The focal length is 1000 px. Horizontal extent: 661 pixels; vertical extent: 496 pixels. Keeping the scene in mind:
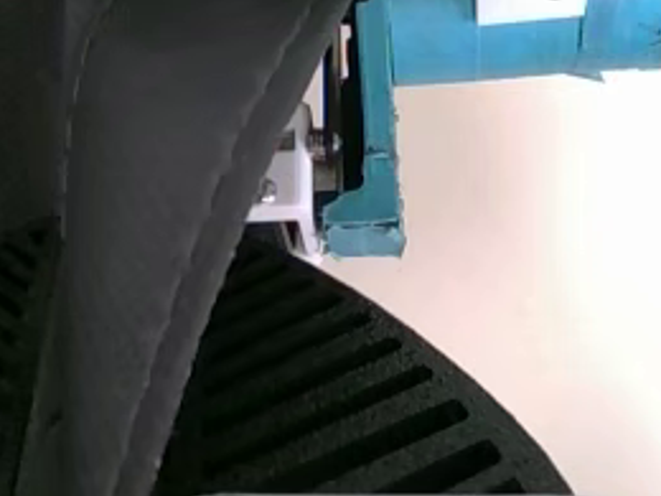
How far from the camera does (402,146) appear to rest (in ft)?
1.446

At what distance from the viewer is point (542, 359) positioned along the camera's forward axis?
47.2 centimetres

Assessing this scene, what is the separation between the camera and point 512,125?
1.577 ft

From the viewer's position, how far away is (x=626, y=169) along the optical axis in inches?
20.62

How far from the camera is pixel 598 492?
0.481 meters

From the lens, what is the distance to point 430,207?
444 mm

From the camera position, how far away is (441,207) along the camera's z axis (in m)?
0.448
